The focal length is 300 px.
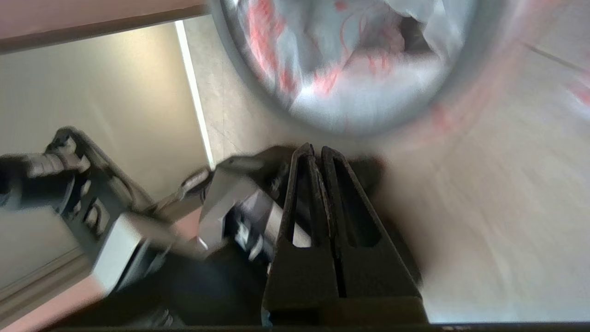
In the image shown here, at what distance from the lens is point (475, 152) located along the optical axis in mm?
460

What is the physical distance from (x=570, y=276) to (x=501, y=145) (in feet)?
0.765

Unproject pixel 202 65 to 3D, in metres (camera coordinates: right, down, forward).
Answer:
(-0.282, -0.307, 0.889)

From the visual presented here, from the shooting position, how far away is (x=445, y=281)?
0.621 meters

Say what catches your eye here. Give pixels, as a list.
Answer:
- lined bin (350, 92)

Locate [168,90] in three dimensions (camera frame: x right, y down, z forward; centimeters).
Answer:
(-44.0, -26.7, 102.0)

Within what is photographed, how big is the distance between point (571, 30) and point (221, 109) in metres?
0.820

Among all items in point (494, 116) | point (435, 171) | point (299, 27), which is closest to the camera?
point (299, 27)

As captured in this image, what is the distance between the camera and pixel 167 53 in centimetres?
93.8

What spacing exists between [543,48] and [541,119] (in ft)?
0.294

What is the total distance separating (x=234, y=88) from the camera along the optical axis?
83.2 cm

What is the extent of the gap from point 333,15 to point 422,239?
491mm

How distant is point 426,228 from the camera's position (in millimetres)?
594

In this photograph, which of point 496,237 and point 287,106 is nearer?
point 287,106

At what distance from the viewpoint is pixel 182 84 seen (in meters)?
1.026

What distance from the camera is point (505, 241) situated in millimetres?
494

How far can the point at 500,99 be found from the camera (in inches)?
15.81

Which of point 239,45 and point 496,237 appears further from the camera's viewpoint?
point 496,237
